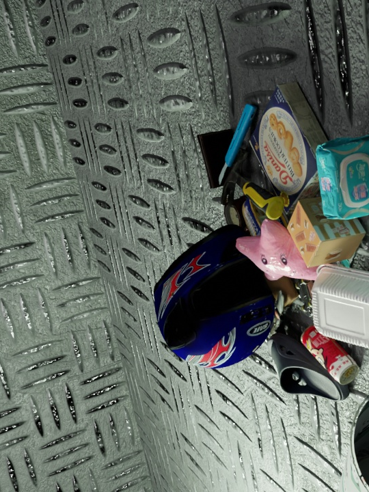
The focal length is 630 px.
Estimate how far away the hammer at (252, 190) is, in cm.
124.8
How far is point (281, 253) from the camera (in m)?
1.17
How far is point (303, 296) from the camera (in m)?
1.27
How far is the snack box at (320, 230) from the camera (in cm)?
110.0
